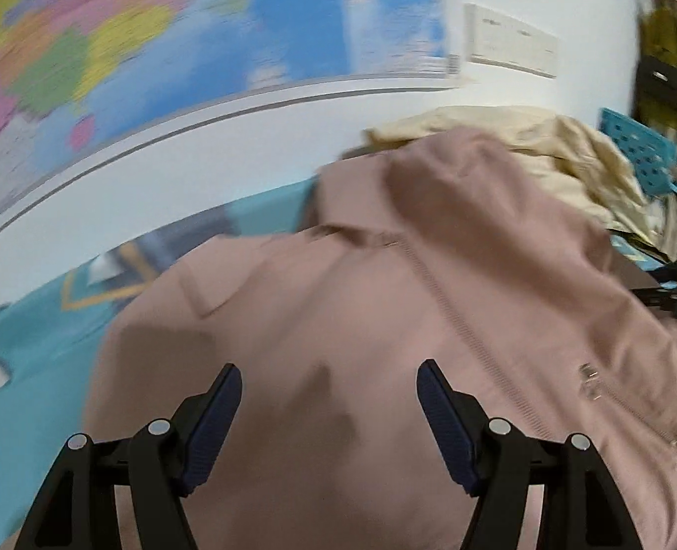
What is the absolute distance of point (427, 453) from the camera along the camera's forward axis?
13.2 cm

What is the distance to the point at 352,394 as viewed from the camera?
15.6cm

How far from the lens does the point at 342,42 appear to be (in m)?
0.226

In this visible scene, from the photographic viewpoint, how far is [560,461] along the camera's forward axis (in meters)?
0.055

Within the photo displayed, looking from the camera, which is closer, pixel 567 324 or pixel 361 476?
pixel 361 476

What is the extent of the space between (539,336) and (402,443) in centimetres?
12.5

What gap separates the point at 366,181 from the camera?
27.3 centimetres

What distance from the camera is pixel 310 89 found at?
0.247m

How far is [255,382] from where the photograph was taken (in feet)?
0.537

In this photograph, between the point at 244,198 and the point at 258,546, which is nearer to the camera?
the point at 258,546

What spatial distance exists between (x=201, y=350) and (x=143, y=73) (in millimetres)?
229

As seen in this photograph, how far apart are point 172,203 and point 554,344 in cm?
34.6

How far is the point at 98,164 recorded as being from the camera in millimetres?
196

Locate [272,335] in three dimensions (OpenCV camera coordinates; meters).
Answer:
(-0.042, 0.038, 0.187)

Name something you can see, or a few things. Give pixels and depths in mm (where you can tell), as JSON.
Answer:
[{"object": "turquoise patterned cover", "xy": [28, 344]}, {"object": "cream garment", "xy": [549, 155], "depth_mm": 235}, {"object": "pink zip-front jacket", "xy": [376, 294], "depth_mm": 207}, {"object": "wall map", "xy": [78, 47]}]

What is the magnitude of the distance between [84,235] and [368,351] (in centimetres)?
29.0

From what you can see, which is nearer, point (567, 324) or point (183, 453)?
point (183, 453)

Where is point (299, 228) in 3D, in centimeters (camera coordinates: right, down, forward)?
(-4.0, -4.8, 30.8)
